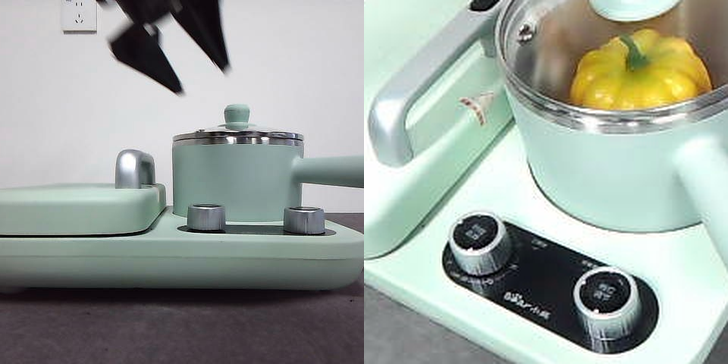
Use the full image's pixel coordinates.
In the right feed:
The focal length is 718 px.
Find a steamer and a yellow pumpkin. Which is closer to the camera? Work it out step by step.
Steamer: pixel (634, 169), depth ~ 36.6 cm
Yellow pumpkin: pixel (641, 72), depth ~ 41.4 cm
Depths: 36.6 < 41.4
Answer: steamer
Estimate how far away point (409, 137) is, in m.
0.43
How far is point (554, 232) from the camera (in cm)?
42.1
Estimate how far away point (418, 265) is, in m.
0.42
